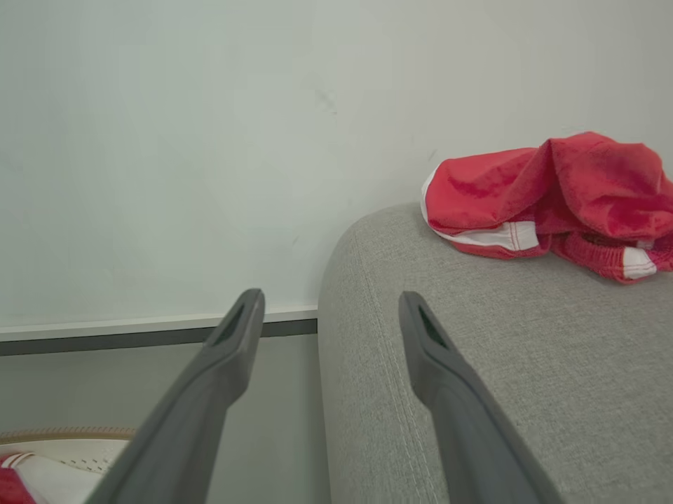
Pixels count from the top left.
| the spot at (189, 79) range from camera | 433 mm |
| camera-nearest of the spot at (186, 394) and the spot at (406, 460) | the spot at (186, 394) |
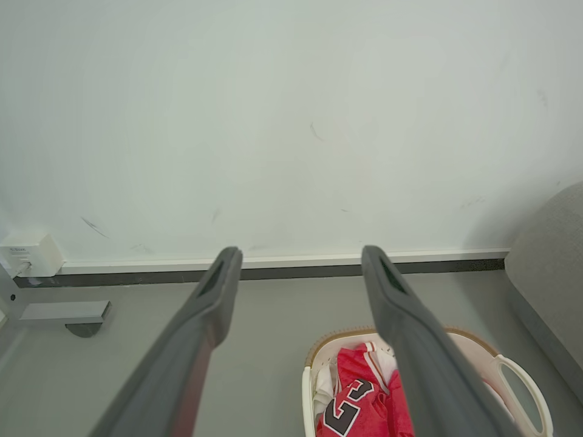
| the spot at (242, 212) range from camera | 651 mm |
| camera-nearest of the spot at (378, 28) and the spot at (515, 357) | the spot at (378, 28) |
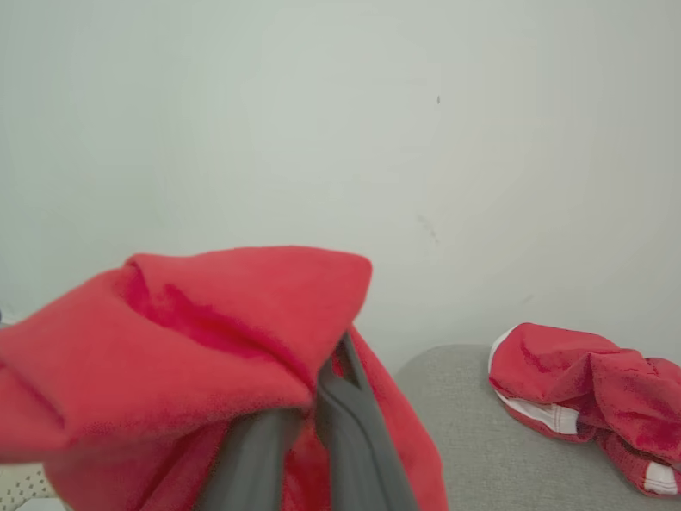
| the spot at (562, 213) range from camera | 569 mm |
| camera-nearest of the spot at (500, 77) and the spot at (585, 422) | the spot at (585, 422) |
